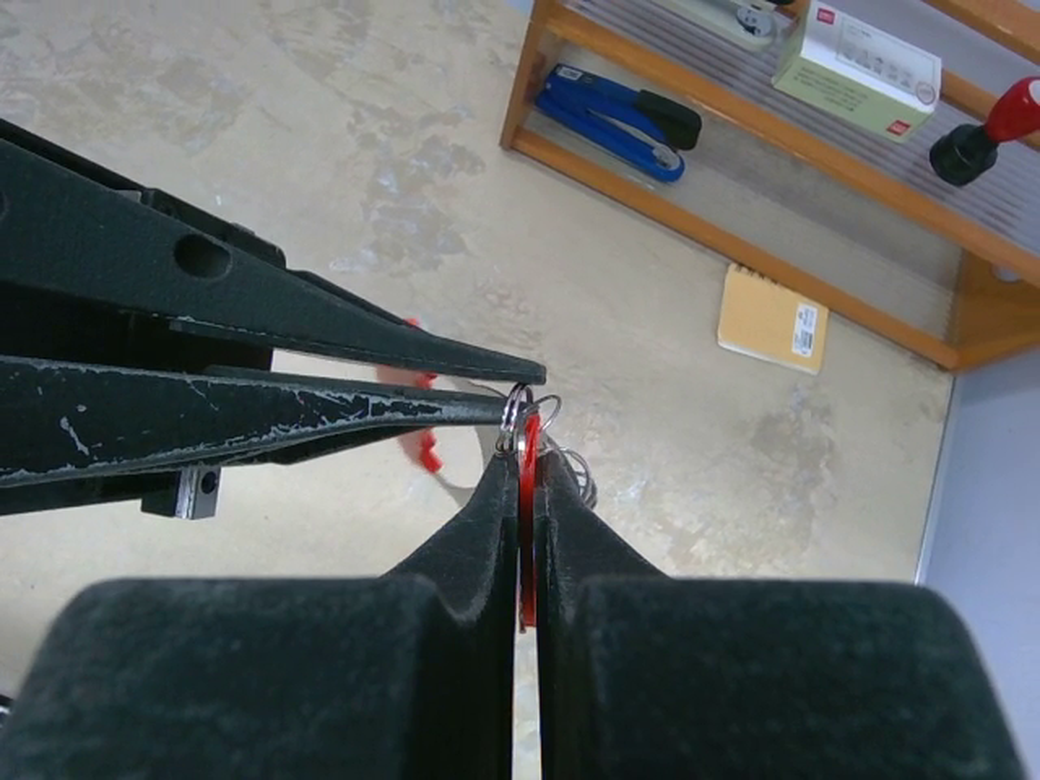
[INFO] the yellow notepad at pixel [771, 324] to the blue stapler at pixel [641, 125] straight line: 0.22 meters
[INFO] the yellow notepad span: 0.10 meters
